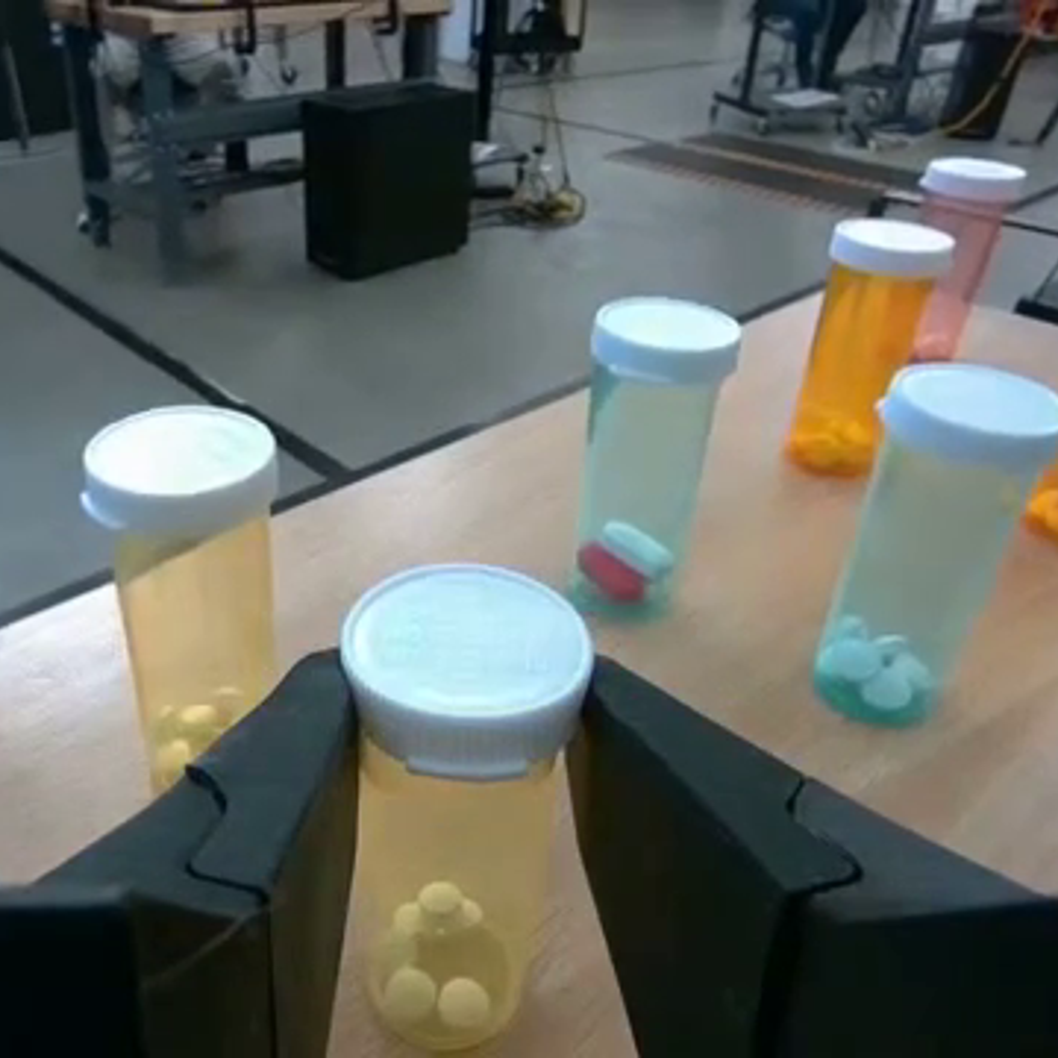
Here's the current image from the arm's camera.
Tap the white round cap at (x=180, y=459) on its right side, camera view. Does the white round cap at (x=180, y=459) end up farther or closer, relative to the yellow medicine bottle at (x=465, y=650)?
farther
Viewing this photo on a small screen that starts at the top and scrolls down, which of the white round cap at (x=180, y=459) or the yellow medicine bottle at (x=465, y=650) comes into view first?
the white round cap
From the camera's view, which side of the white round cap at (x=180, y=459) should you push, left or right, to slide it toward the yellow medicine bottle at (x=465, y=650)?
left
